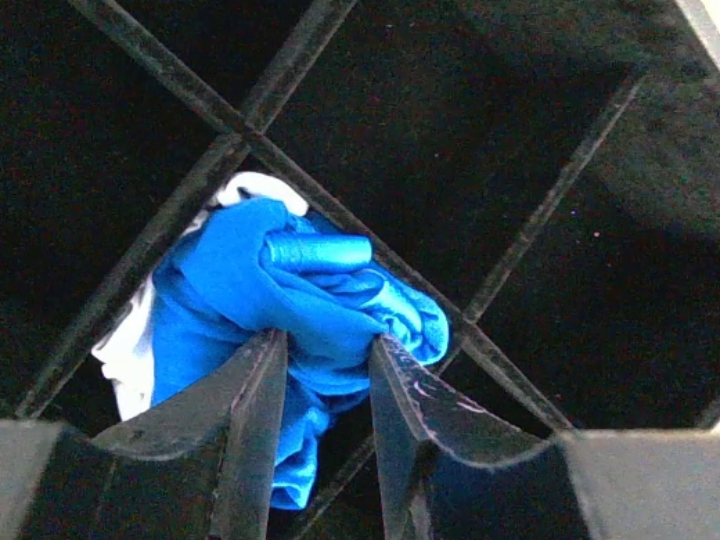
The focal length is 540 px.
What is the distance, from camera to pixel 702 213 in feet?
0.608

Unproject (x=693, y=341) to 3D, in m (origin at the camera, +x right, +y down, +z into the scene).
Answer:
(0.110, 0.024, 0.183)

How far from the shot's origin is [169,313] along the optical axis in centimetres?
13.1

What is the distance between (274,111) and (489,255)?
71 millimetres

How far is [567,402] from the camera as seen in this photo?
0.663ft

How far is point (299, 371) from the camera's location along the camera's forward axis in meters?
0.136

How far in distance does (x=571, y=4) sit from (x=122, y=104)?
0.128 metres

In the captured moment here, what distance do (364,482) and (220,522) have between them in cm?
16.0

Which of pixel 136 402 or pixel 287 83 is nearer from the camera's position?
pixel 287 83

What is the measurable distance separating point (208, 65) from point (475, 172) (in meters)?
0.093

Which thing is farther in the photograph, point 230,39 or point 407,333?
point 230,39

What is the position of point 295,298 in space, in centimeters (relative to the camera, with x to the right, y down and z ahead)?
(-1.5, 0.6, 12.4)

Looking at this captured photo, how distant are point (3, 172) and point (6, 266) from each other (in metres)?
0.028

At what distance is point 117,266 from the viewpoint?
0.161 meters

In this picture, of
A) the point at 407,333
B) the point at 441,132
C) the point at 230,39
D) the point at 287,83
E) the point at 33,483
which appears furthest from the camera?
the point at 441,132

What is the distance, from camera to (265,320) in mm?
127

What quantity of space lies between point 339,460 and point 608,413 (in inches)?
3.83

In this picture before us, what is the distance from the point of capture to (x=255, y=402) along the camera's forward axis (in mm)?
92

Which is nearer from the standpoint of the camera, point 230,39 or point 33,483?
point 33,483

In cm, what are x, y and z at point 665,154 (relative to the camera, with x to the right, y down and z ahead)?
(9.4, -3.6, 17.1)

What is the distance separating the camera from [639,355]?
0.195 meters

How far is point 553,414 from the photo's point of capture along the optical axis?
170mm

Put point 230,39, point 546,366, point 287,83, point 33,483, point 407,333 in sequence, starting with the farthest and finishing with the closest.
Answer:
point 546,366 > point 230,39 > point 407,333 > point 287,83 > point 33,483
